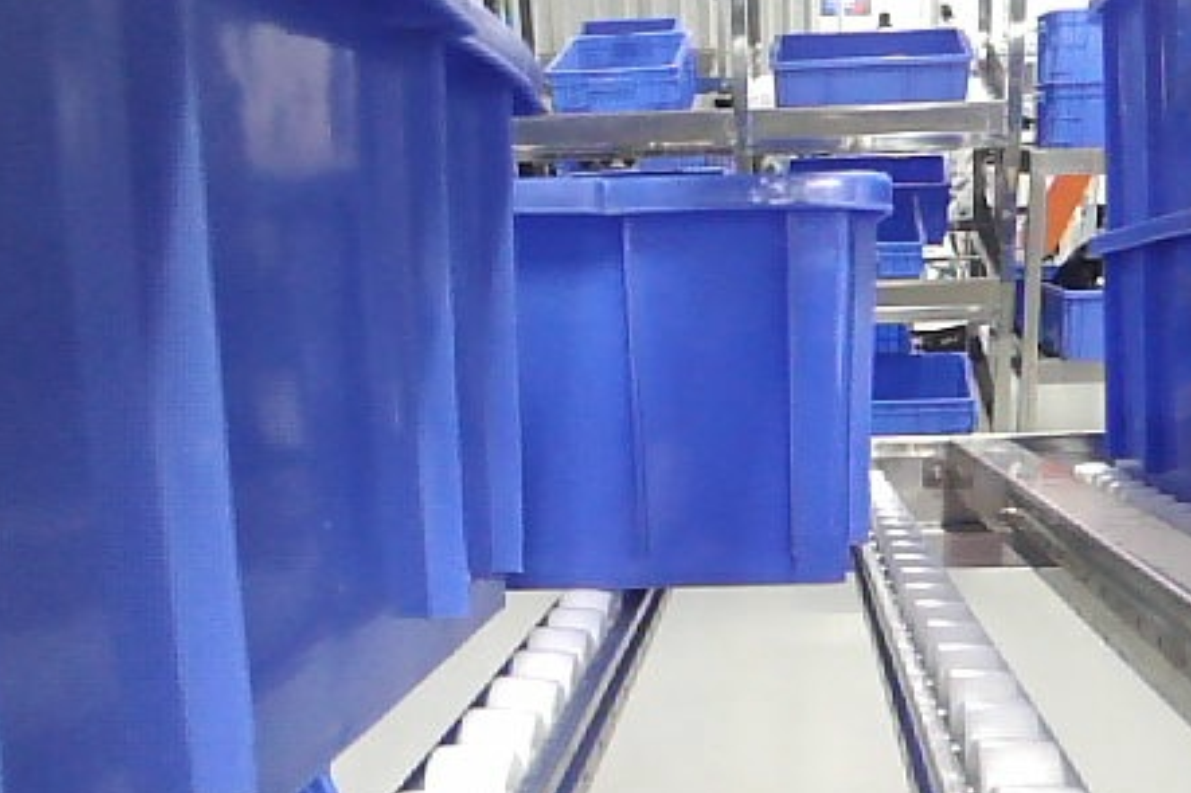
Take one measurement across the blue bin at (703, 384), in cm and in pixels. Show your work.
Physical size ≈ 16.9 cm
Edge pixels: (703, 178), (703, 581)
Size in pixels = 581 - 178 = 403 px
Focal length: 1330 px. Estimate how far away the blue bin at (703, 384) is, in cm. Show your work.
Distance from the camera = focal length · physical size / size in pixels = 1330 · 16.9 / 403 = 55.8 cm
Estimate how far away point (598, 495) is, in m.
0.57
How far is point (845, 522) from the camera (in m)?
0.58
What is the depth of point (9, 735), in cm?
18.3
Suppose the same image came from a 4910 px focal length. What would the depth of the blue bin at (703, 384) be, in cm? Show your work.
Distance from the camera = focal length · physical size / size in pixels = 4910 · 16.9 / 403 = 205.9 cm
